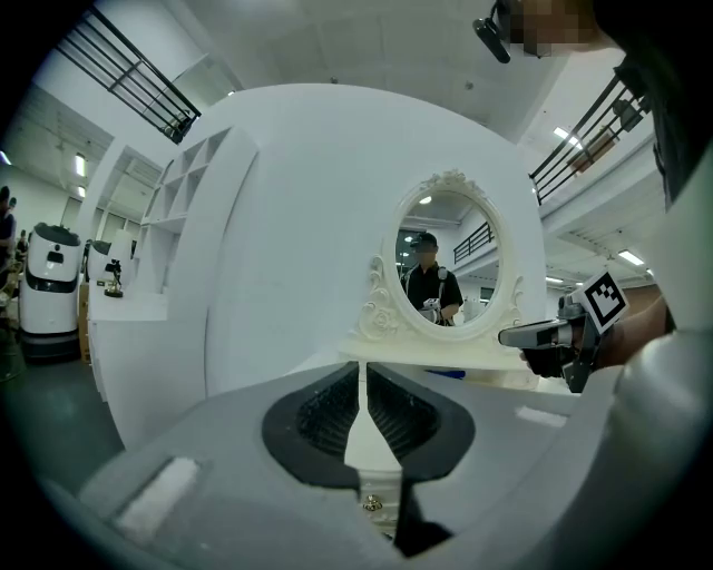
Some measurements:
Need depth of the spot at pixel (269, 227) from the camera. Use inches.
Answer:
30.3 inches
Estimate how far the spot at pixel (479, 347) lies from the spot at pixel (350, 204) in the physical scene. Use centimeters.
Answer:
78.6 centimeters
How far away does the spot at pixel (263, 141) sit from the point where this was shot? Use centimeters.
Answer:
90.7 centimeters
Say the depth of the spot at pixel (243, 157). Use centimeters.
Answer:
79.3 centimeters
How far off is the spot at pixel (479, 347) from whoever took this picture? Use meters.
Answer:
0.518 meters
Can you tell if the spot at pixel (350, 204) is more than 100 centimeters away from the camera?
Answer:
no
